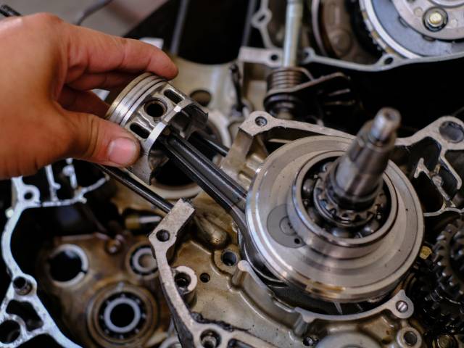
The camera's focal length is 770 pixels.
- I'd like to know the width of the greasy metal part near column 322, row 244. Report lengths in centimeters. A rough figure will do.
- From the image, the width of the greasy metal part near column 322, row 244 is estimated at 11 centimeters.
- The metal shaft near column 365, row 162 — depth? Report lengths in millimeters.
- The camera sees the metal shaft near column 365, row 162 at a depth of 418 millimeters.
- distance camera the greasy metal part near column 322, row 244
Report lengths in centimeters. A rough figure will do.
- The distance from the camera to the greasy metal part near column 322, row 244 is 46 centimeters.
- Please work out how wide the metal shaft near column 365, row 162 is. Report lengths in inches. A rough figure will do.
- The metal shaft near column 365, row 162 has a width of 1 inch.
